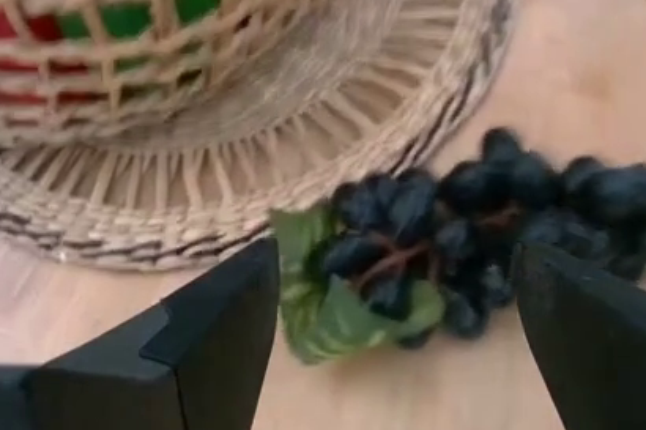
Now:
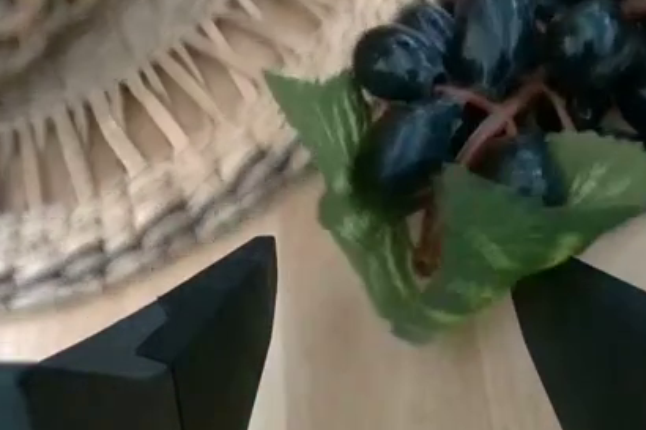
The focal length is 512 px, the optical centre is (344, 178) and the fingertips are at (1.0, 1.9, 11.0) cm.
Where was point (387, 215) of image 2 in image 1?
[321, 288]
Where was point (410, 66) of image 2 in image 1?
[358, 213]
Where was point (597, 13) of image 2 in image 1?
[459, 225]
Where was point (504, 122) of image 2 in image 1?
[397, 261]
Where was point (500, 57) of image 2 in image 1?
[405, 226]
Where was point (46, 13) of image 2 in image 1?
[186, 80]
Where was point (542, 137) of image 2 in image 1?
[407, 279]
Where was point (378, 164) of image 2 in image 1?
[321, 261]
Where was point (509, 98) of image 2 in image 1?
[408, 248]
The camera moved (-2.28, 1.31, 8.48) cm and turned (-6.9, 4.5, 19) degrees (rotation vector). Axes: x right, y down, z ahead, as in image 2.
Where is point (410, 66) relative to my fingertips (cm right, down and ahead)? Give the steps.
Same point in image 1: (358, 213)
Lens distortion: small
With the camera's turn undone = (358, 213) rotated by (6.9, -4.5, -19) degrees = (319, 153)
Shift in x = 319 - 410 = -91 px
Pixels from centre = 319 - 344 = -25 px
Depth = (focal length * move right - pixels from centre * move ahead) / shift = (512 * (-2.28) - (-25) * 8.48) / (-91) = (-1167.36 - (-212)) / (-91) = -955.36 / (-91) = 10.5 cm
Right of the camera = (x - centre x) * depth / focal length = (410 - 344) * 10.5 / 512 = 1.4 cm
Down from the camera = (y - centre y) * depth / focal length = (66 - 178) * 10.5 / 512 = -2.3 cm
Offset = (right, down, depth) - fingertips = (1.4, -2.3, 10.5) - (1.0, 1.9, 11.0) = (0.4, -4.2, -0.5) cm
Would closing now pinch that exact spot? no
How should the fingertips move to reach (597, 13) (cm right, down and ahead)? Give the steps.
Same point in image 1: (459, 225)
Lens distortion: small
With the camera's turn undone = (459, 225) rotated by (6.9, -4.5, -19) degrees = (417, 131)
Shift in x = 417 - 597 = -180 px
Pixels from centre = 417 - 344 = 73 px
Depth = (focal length * move right - pixels from centre * move ahead) / shift = (512 * (-2.28) - 73 * 8.48) / (-180) = (-1167.36 - 619.04) / (-180) = -1786.4 / (-180) = 9.9 cm
Right of the camera = (x - centre x) * depth / focal length = (597 - 344) * 9.9 / 512 = 4.9 cm
Down from the camera = (y - centre y) * depth / focal length = (13 - 178) * 9.9 / 512 = -3.2 cm
Offset = (right, down, depth) - fingertips = (4.9, -3.2, 9.9) - (1.0, 1.9, 11.0) = (3.9, -5.1, -1.1) cm
Would closing now pinch that exact spot? no
